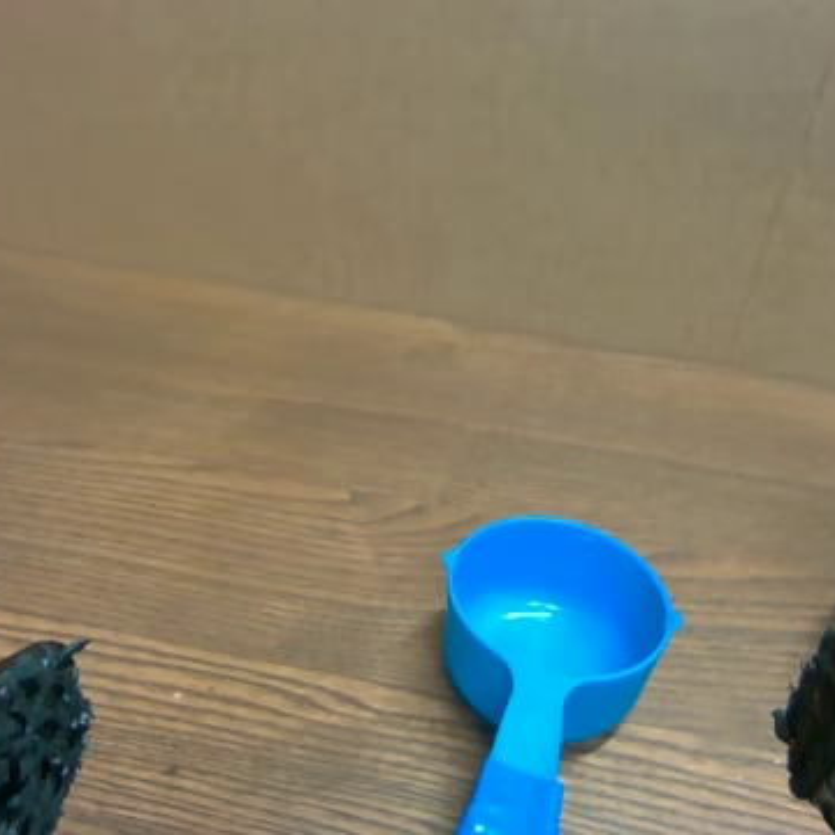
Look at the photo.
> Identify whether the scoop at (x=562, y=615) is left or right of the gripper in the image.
Confirmed: right.
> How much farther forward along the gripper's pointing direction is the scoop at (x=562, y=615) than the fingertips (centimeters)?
That'd be 18.8 cm.
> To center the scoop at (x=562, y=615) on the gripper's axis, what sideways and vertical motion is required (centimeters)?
It's 4.7 cm to the right and 15.1 cm down in the gripper's frame.
